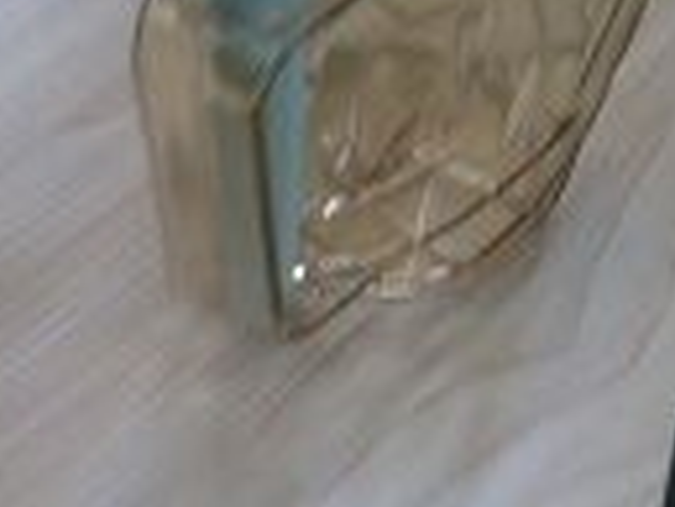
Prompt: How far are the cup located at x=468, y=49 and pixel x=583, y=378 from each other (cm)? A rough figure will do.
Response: It's about 7 centimetres.

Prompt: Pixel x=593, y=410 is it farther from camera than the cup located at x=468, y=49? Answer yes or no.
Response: yes

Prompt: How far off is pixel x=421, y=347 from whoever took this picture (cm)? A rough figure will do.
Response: Roughly 22 centimetres from the viewpoint.

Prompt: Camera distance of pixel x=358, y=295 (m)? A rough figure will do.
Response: About 0.22 metres.

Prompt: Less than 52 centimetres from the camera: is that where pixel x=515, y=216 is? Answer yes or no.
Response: yes

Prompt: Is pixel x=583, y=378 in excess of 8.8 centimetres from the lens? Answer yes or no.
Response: yes

